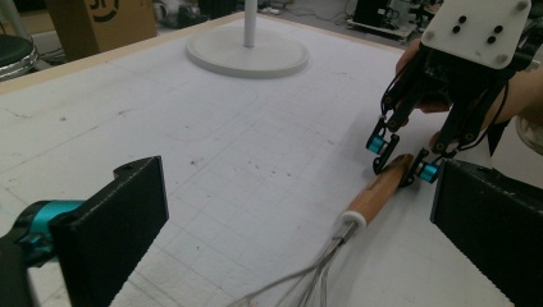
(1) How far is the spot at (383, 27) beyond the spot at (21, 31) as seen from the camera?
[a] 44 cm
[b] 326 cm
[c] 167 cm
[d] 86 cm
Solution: [c] 167 cm
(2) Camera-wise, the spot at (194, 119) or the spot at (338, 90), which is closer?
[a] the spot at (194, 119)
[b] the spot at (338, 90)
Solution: [a] the spot at (194, 119)
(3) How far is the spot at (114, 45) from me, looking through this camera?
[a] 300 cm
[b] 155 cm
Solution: [b] 155 cm
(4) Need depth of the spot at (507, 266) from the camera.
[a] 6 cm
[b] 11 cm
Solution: [a] 6 cm
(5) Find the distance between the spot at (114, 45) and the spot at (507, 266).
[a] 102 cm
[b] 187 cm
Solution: [b] 187 cm
